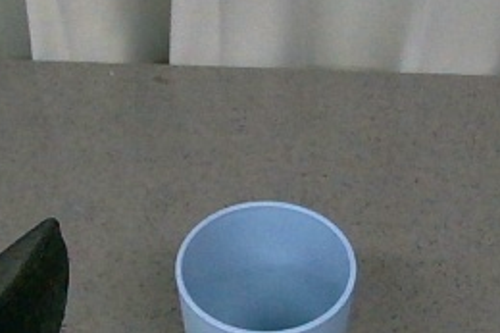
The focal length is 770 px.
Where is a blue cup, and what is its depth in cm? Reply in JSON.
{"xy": [266, 272], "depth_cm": 38.1}
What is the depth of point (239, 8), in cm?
63.6
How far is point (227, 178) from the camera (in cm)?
54.0
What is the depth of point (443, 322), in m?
0.433
